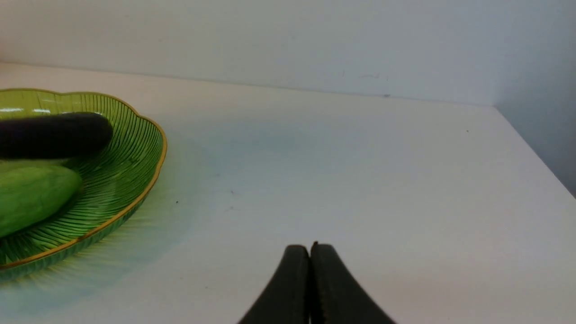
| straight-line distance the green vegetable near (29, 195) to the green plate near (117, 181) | 8.1 centimetres. |
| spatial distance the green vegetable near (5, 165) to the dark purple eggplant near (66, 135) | 5.9 centimetres. |
